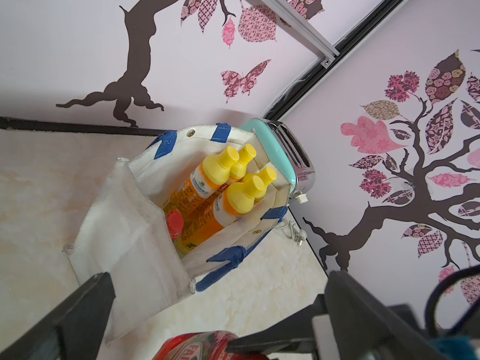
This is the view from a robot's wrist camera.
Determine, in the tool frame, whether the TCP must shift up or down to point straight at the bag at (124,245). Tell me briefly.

The gripper should go down.

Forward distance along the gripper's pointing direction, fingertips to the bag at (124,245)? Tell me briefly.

0.14 m forward.

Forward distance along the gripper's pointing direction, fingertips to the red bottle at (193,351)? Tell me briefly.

0.05 m forward.

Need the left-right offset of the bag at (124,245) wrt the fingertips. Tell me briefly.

Roughly 0.11 m to the left.

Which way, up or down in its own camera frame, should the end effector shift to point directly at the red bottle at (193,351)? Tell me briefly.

Down, in its own frame.

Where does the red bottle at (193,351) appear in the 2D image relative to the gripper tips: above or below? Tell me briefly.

In the 2D image, the red bottle at (193,351) is below the gripper tips.

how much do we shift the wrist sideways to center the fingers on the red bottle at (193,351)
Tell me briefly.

Roughly 0.02 m to the left.

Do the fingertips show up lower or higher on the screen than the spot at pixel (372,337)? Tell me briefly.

In the 2D image, the fingertips appear higher than the spot at pixel (372,337).

